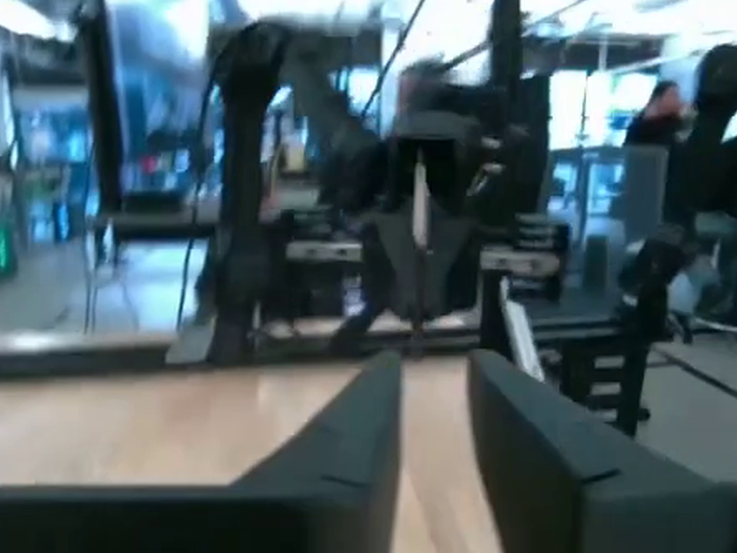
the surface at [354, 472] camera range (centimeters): 6.1
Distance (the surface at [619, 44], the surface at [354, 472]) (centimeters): 503.4
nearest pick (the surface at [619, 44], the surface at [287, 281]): surface at [287, 281]
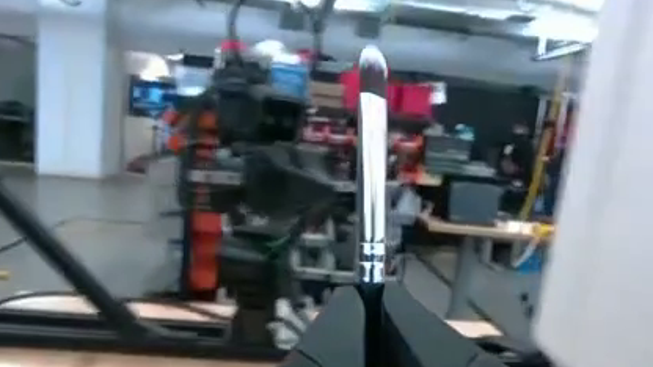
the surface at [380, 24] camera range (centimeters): 453.7
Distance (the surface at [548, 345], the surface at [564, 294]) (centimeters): 3.5
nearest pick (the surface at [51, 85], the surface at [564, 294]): surface at [564, 294]
